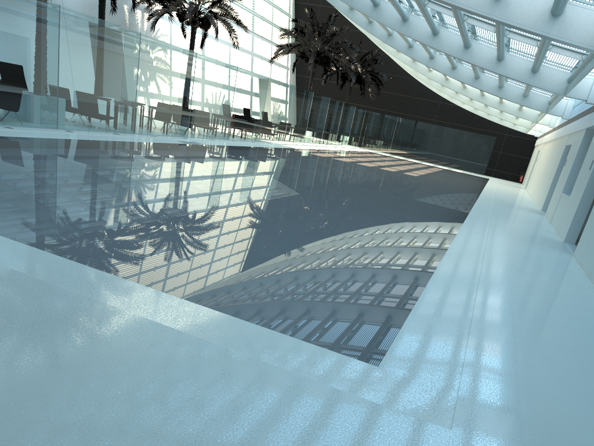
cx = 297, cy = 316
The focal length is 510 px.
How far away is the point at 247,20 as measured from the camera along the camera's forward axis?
1260 inches

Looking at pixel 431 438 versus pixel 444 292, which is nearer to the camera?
pixel 431 438

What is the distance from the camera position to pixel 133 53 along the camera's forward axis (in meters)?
13.7

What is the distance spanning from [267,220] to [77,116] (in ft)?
26.5

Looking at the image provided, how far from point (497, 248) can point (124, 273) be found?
6.80m

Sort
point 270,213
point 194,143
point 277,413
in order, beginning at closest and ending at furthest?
point 277,413
point 270,213
point 194,143

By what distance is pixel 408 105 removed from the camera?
1485 inches

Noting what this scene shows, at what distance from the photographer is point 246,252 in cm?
566

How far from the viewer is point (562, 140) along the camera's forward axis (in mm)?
18615

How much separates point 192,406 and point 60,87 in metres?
12.1

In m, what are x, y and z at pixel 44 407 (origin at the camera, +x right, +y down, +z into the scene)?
(-1.18, 0.42, 2.36)

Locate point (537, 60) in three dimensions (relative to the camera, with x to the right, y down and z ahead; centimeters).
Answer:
(566, -603, 1189)

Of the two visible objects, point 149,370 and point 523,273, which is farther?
point 523,273

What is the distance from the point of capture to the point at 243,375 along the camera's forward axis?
3009mm

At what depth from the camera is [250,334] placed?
143 inches

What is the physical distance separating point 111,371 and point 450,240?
7464mm

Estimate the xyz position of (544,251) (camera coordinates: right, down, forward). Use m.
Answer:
(4.74, -1.26, 9.67)

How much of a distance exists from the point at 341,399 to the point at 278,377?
1.31 feet

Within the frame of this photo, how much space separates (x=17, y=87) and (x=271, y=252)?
8728 mm

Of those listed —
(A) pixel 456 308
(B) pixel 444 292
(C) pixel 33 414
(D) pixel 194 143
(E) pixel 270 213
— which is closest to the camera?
(C) pixel 33 414

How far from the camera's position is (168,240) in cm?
549

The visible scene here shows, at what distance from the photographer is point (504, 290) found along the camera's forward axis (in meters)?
6.21

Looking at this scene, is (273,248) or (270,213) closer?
(273,248)
